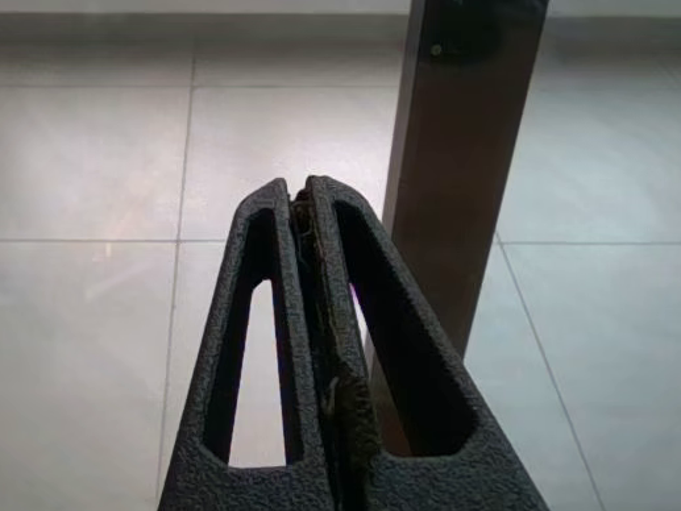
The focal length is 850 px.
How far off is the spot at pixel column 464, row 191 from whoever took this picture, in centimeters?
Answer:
62.2
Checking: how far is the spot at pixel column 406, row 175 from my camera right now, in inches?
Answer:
24.2
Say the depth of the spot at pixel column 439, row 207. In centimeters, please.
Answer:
63.2
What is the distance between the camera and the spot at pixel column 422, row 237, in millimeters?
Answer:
652
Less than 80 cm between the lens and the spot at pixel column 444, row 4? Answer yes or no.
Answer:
yes
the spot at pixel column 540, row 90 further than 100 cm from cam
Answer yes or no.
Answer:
no
